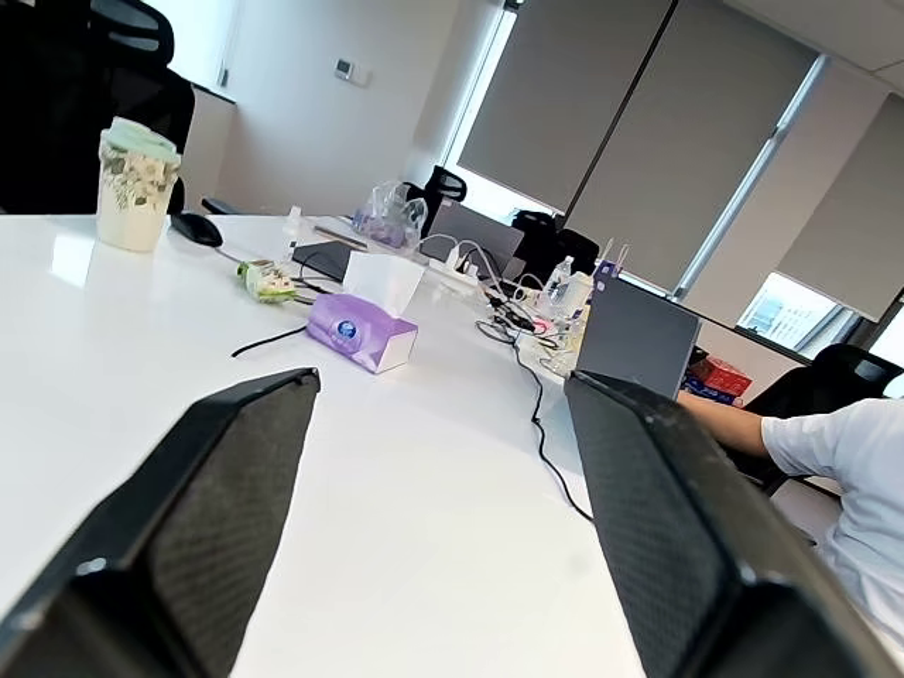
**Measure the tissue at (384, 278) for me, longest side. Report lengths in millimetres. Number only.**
99

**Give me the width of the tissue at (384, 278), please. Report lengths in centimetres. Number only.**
6.8

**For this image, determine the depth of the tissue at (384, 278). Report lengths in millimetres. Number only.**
585

